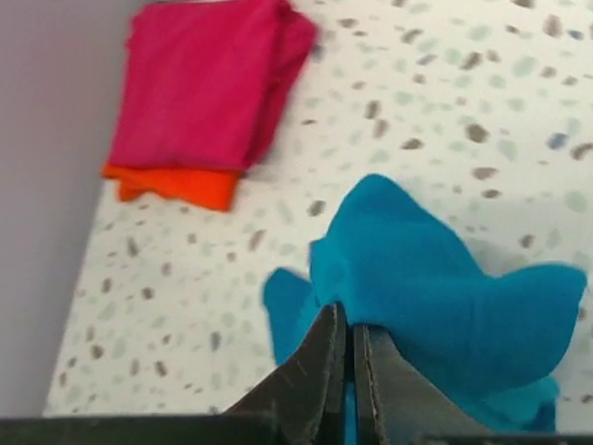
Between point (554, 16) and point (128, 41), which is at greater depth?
Point (128, 41).
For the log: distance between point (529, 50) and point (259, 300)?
35.2 cm.
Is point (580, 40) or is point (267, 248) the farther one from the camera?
Point (267, 248).
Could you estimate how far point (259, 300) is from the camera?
60.1 cm.
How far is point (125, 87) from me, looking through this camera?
72.8 cm.
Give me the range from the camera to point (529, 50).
49.0 cm.
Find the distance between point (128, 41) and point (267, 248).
33.0 cm.
